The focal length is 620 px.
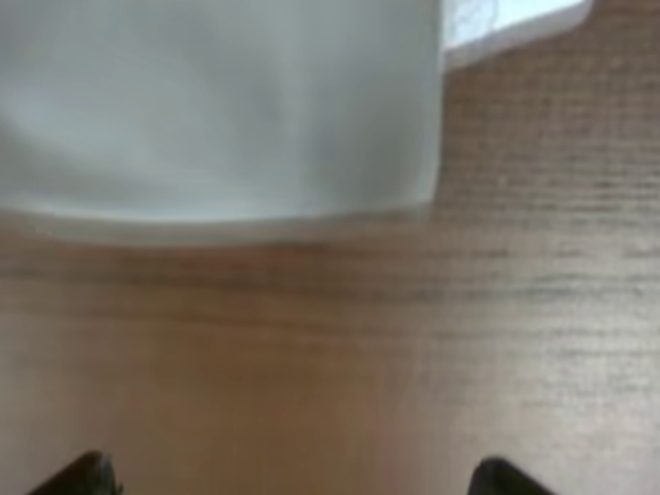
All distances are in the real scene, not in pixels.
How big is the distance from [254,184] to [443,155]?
0.036 m

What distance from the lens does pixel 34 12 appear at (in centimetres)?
10.7

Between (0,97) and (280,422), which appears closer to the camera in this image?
(0,97)

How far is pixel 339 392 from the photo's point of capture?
5.66 inches

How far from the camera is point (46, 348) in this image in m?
0.142

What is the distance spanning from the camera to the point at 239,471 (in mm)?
158

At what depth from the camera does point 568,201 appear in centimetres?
11.9

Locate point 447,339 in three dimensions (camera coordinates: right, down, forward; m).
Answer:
(0.025, 0.020, 0.135)

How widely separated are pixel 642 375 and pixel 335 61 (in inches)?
3.74

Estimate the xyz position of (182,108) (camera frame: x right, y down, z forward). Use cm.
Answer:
(-2.8, -2.6, 11.4)

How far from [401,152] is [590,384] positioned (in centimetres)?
7.0

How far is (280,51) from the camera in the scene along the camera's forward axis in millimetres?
108

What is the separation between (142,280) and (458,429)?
82 mm

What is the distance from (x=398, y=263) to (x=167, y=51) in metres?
0.061

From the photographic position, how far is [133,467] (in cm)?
15.9

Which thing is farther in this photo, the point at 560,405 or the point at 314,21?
the point at 560,405

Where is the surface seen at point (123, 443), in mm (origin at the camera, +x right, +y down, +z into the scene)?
(-54, 51, 155)

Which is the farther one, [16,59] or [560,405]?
[560,405]

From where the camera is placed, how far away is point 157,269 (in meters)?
0.130

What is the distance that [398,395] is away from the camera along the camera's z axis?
0.471 feet

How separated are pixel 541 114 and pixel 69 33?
8.6 centimetres
